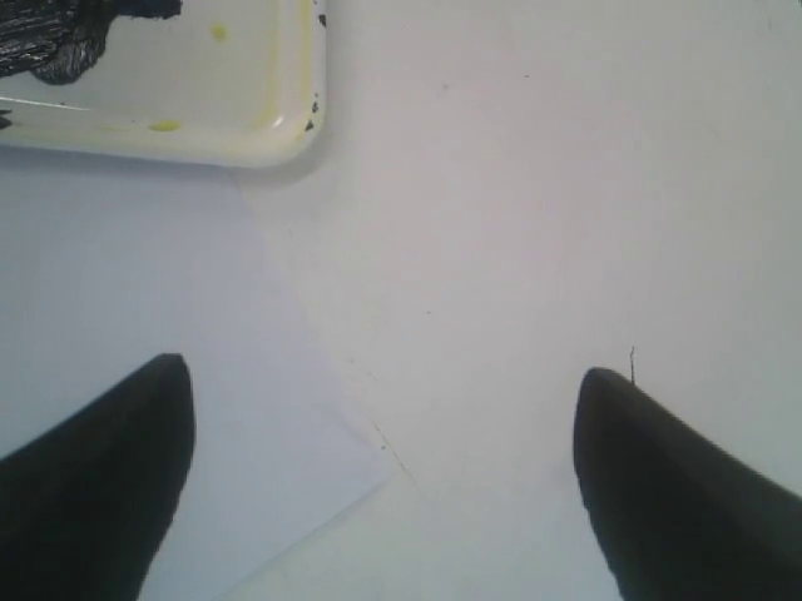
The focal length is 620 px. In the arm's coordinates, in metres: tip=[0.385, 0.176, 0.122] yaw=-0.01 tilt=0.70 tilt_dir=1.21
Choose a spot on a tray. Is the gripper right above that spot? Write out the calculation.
Tray: pixel (218, 84)
Going straight down, the gripper lands at: (296, 449)
Gap right in the picture ≈ -0.043 m
Gap up in the picture ≈ 0.152 m
Picture right, in the arm's axes = (cos(yaw), sin(yaw)) = (cos(-0.01), sin(-0.01)) = (1.000, -0.010)
Picture up, in the arm's axes = (-sin(yaw), cos(yaw)) = (0.010, 1.000)
Move = gap right · picture right + gap up · picture up = -0.043 · (1.000, -0.010) + 0.152 · (0.010, 1.000) = (-0.041, 0.152) m
Goal = tip + move = (0.385, 0.176) + (-0.041, 0.152) = (0.344, 0.328) m
Distance to move = √((-0.041)² + 0.152²) = 0.157 m
Lined up (within 0.02 m)? 0.157 ≥ 0.02, so no
